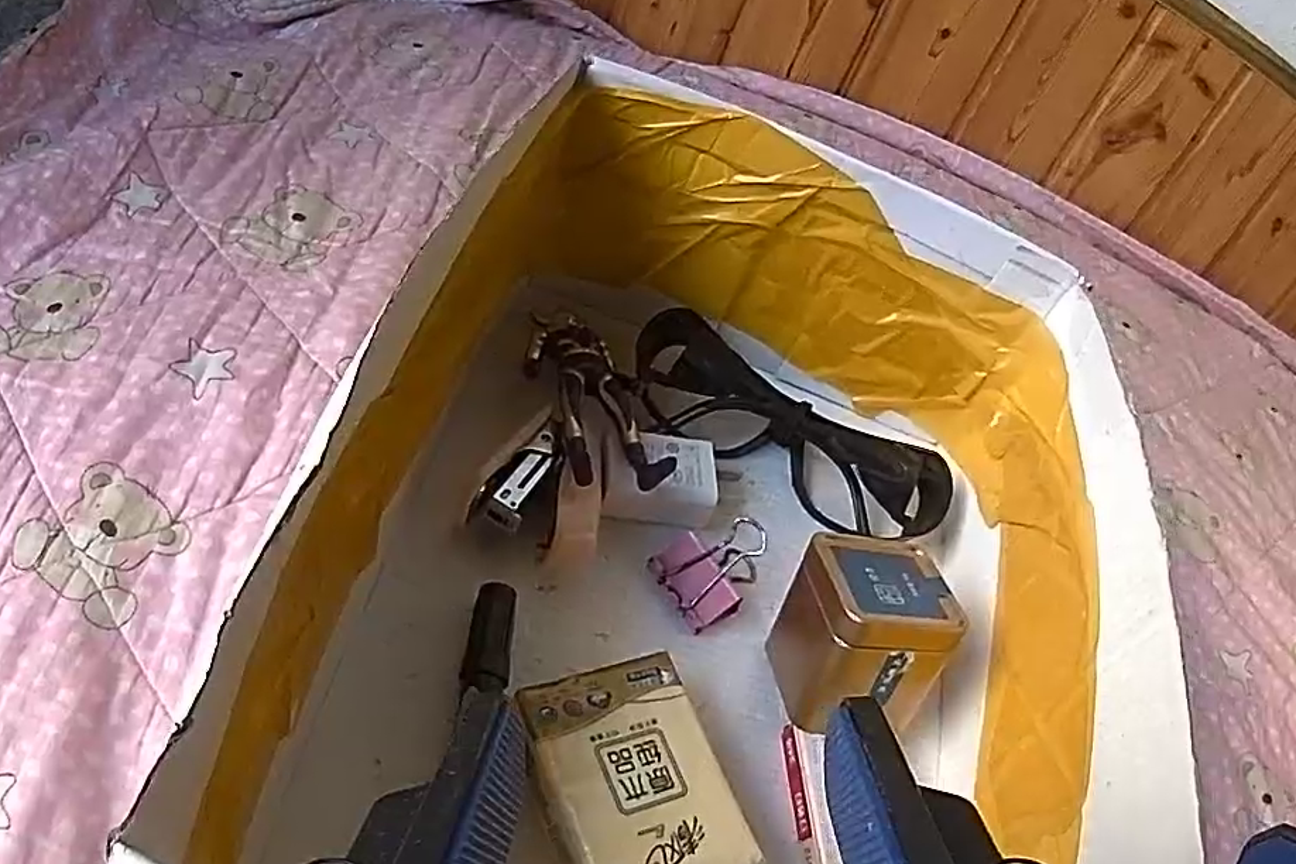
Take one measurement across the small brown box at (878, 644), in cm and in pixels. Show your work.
True span ≈ 6.0 cm
Edges: (782, 603), (941, 671)
Span in pixels = sqrt((941 - 782)^2 + (671 - 603)^2) = 173 px
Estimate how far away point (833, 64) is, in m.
0.59
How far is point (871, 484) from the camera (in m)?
0.35
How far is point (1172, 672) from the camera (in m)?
0.21
